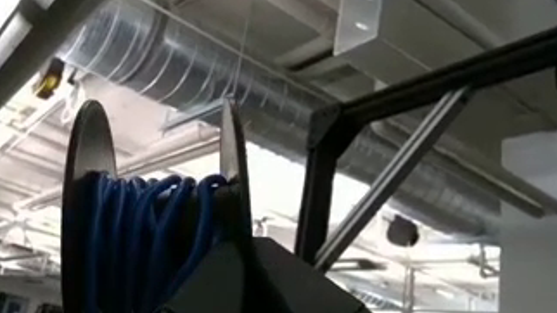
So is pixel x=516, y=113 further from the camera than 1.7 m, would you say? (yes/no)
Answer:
Yes
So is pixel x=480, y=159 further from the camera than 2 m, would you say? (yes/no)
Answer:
Yes
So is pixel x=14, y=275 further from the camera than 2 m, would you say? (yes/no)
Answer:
Yes
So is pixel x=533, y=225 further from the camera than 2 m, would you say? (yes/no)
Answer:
Yes
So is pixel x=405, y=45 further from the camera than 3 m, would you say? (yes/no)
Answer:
No
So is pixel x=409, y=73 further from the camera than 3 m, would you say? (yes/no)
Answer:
No
